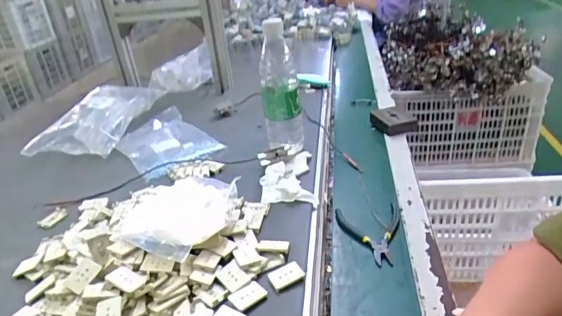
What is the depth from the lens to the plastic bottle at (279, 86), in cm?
70.9
